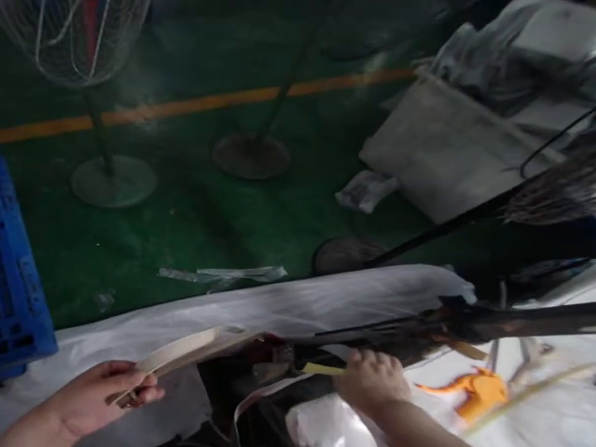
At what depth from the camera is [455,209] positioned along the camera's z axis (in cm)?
159.4

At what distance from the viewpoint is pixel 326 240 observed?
60.37 inches

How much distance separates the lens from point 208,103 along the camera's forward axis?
1.625 metres

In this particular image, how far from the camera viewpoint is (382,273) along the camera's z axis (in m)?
1.355

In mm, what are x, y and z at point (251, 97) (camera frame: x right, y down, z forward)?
(-254, -837, 1674)

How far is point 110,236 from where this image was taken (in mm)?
1173

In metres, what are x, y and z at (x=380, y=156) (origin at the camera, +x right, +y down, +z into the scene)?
(0.368, -0.434, 1.828)

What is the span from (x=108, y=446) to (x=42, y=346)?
52.2cm

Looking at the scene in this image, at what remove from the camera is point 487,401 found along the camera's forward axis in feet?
1.884

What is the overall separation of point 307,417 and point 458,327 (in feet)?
1.085

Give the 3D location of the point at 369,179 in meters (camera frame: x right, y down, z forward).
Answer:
(0.315, -0.277, 1.774)

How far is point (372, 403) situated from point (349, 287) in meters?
0.866

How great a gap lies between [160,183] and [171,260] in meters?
0.520

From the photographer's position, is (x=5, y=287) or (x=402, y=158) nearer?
(x=5, y=287)

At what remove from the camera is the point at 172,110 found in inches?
63.13

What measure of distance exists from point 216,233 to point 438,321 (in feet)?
3.128

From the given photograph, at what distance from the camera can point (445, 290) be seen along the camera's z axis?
4.451 feet

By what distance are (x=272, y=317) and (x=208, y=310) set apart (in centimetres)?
22.3

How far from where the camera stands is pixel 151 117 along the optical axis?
1.560 m
